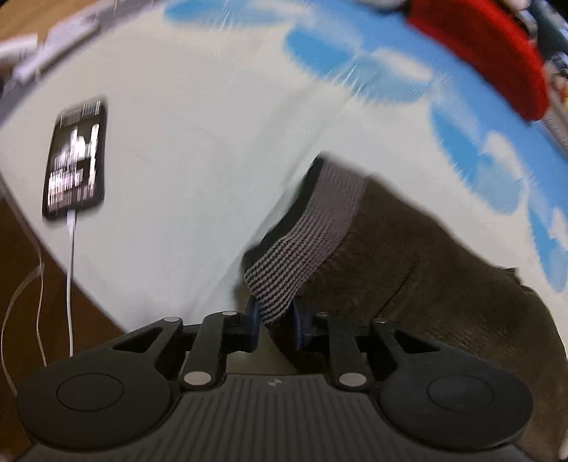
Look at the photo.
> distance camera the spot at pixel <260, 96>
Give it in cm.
around 30.2 centimetres
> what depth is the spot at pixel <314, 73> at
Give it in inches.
around 13.3 inches
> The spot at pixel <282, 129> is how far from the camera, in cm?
around 28.9 centimetres
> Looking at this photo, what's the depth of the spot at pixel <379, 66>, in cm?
around 38.4 centimetres
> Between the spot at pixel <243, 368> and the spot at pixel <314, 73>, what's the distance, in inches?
around 15.2 inches
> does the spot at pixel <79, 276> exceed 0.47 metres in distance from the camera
no
